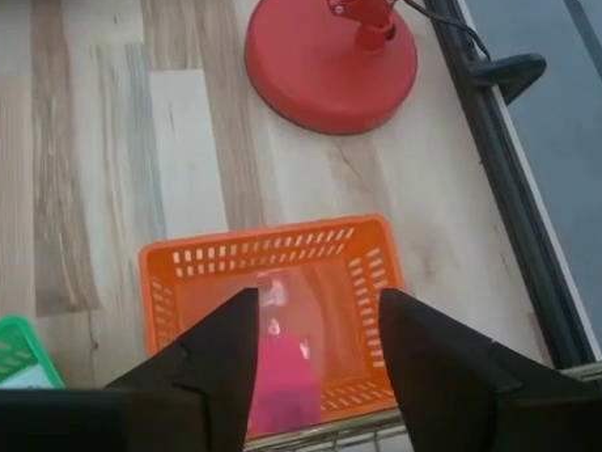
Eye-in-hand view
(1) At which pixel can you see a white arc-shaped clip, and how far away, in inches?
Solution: I don't see any white arc-shaped clip in this image.
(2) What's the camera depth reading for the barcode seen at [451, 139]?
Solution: I don't see the barcode anywhere in the frame.
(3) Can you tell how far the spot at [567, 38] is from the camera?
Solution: 69.2 inches.
